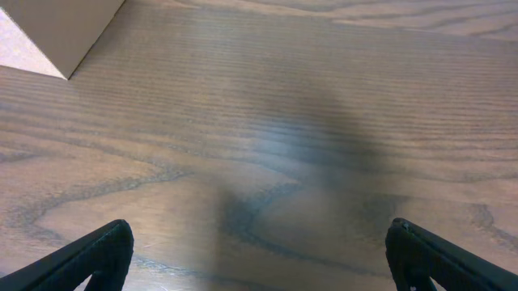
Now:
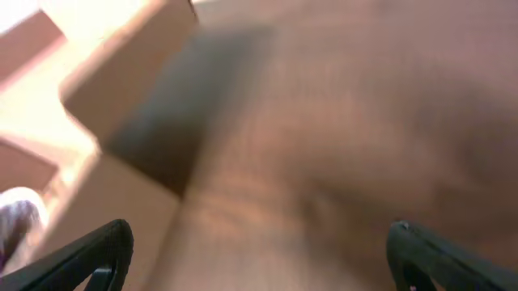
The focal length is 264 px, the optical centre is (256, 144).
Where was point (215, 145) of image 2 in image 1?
out of view
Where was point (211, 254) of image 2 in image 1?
[160, 15]
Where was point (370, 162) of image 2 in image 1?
out of view
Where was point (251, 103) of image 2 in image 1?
out of view
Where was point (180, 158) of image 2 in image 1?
out of view
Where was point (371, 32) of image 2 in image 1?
out of view
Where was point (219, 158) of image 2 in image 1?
out of view
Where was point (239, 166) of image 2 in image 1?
out of view
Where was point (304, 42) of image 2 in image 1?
out of view
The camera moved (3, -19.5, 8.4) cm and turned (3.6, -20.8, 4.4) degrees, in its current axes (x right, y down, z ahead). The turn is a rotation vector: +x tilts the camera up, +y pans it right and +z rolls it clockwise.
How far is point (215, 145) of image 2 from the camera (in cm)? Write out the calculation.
Same point in image 1: out of view, so can't triangulate
Estimated depth ≈ 26.0 cm
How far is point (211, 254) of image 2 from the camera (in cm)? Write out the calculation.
Same point in image 1: (160, 15)
Lens distortion: small
Corrected for the turn = (160, 15) rotated by (-3.6, 20.8, -4.4) degrees = (253, 46)
Disparity in y = 46 - 254 = -208 px
Pixels from centre = 46 - 144 = -98 px
Depth = (focal length * move down - pixels from centre * move ahead) / disparity = (264 * (-19.5) - (-98) * 8.4) / (-208) = (-5148 - (-823.2)) / (-208) = -4324.8 / (-208) = 20.8 cm
